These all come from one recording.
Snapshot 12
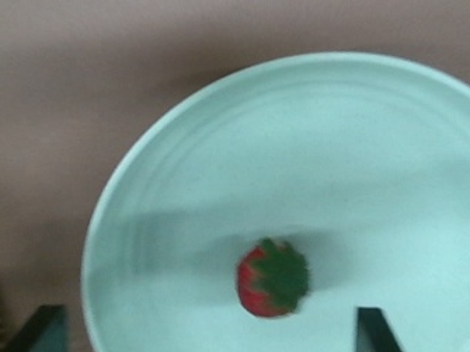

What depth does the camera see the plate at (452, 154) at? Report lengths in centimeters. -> 22.3
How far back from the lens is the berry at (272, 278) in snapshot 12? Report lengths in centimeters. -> 21.8
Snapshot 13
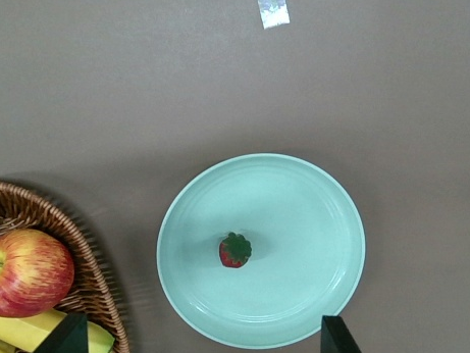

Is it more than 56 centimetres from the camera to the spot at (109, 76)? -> No
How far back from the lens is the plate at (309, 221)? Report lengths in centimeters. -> 38.6
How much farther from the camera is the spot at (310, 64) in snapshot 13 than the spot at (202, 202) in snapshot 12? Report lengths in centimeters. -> 12.8
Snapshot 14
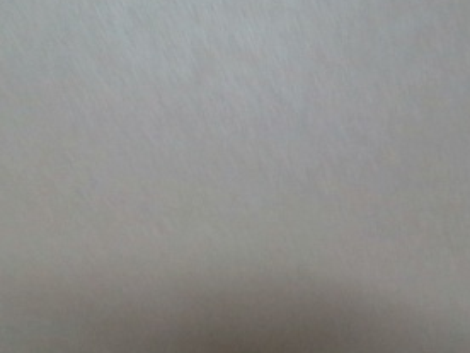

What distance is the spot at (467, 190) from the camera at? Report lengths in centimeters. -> 17.6
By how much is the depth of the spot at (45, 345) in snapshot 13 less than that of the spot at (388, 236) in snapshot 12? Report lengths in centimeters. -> 11.7
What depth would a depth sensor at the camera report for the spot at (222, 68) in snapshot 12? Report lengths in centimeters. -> 21.8
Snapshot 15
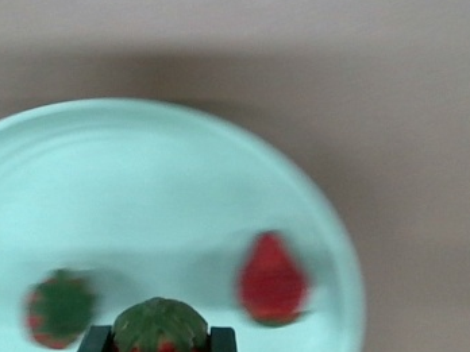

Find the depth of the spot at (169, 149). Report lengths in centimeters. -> 20.7
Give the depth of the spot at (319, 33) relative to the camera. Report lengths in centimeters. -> 20.6
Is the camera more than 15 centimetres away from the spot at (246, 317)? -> Yes
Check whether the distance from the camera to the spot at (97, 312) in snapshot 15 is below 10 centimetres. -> No
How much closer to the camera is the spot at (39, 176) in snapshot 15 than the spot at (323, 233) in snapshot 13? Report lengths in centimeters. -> 18.1
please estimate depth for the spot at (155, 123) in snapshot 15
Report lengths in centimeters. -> 19.6
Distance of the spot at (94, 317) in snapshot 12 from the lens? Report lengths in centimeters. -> 22.8
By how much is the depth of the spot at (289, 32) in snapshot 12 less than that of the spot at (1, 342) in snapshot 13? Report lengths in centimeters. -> 14.6
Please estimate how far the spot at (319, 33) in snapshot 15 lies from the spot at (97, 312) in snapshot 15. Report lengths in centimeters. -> 15.3
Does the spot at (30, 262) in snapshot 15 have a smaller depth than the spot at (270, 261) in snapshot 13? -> Yes
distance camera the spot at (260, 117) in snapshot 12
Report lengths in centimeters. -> 21.8
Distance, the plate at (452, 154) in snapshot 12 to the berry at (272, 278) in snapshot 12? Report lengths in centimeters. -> 9.0
